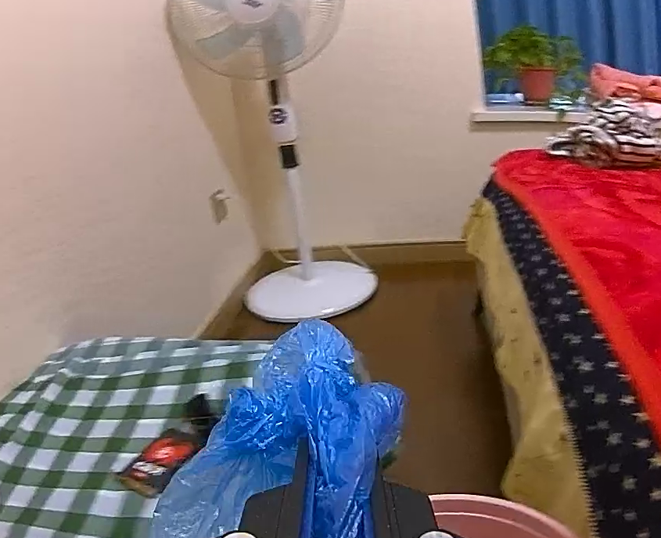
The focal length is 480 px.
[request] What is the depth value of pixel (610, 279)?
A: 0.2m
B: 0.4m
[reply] B
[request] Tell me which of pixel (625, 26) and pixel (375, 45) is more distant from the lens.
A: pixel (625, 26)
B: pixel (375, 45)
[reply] A
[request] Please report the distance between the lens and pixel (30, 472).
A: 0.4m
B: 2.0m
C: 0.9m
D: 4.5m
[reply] A
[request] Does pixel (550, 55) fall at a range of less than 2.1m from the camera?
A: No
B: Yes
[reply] B
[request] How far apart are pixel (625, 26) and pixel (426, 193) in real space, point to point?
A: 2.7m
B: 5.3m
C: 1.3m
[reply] C
